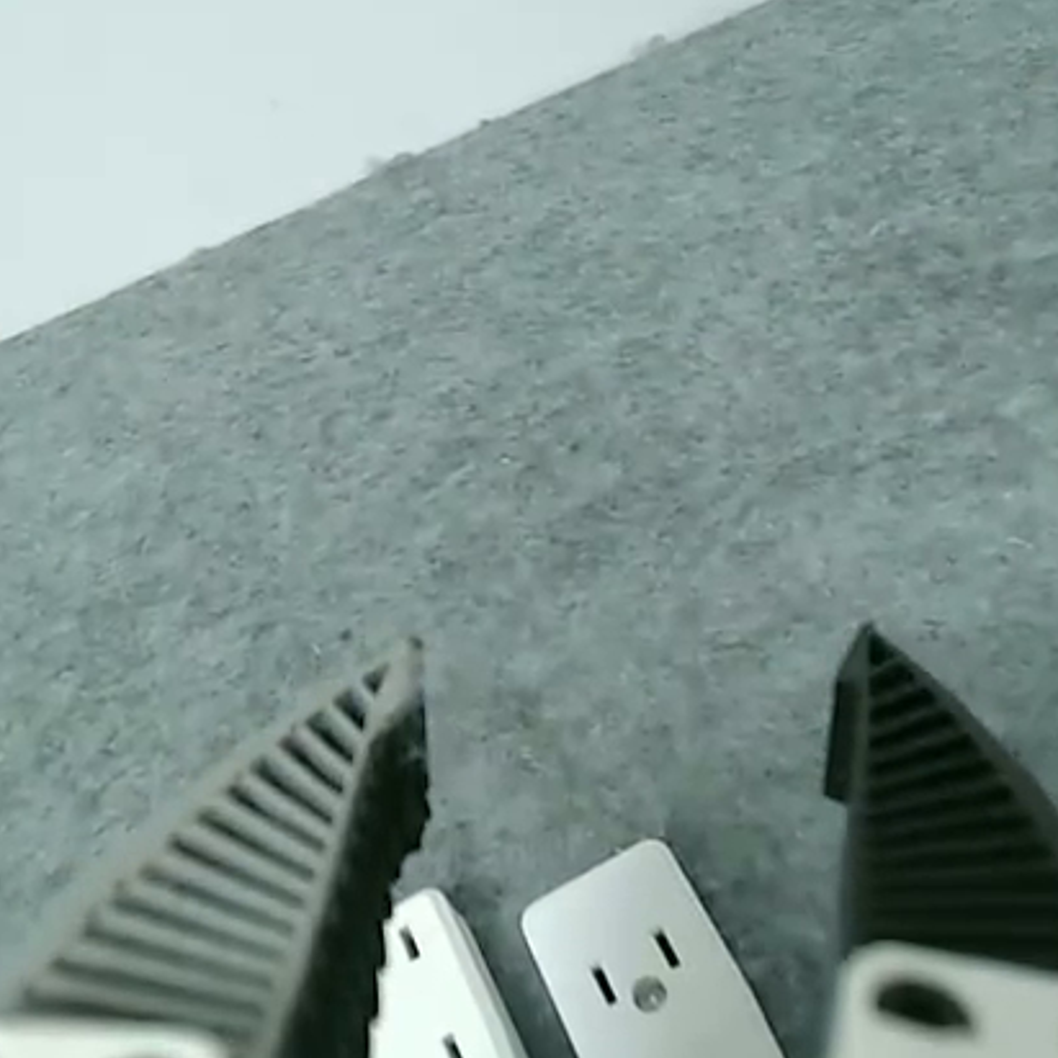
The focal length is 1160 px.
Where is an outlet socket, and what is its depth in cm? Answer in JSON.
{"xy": [624, 982], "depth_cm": 19.3}
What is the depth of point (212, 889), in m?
0.09
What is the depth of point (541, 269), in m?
0.37
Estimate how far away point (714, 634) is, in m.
0.26
